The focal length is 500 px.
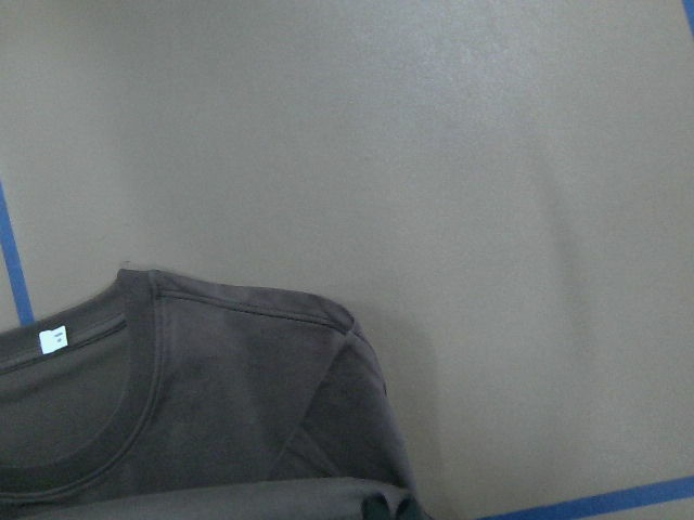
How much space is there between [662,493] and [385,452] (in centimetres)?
13.7

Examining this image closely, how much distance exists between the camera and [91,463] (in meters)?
0.29

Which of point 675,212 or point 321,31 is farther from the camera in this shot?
point 321,31

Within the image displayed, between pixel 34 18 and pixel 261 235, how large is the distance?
0.20m

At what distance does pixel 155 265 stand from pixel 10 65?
0.521 ft

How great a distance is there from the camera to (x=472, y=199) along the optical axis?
0.865 ft

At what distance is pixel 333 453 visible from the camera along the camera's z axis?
26.7 cm

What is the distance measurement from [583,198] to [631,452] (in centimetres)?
12.9

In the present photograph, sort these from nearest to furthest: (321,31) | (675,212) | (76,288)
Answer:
(675,212) < (321,31) < (76,288)

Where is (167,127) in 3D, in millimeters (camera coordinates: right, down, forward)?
(-105, -76, 292)

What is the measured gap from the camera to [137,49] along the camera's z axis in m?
0.30

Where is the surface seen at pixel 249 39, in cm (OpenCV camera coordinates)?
(-5.6, -12.5, 28.5)

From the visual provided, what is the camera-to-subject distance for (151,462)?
0.29 meters

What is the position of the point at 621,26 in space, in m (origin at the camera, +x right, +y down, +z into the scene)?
(0.138, -0.118, 0.253)

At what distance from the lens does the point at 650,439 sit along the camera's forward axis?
0.812 ft

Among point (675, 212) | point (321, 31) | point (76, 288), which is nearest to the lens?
point (675, 212)

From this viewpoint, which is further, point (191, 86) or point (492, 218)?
point (191, 86)

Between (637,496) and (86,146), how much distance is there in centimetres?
35.7

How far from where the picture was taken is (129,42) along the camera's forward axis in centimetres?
29.7

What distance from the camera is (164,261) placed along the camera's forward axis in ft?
0.95

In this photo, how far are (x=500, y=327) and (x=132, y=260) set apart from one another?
21.1cm

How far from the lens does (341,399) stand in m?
0.27

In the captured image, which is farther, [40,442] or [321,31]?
[40,442]
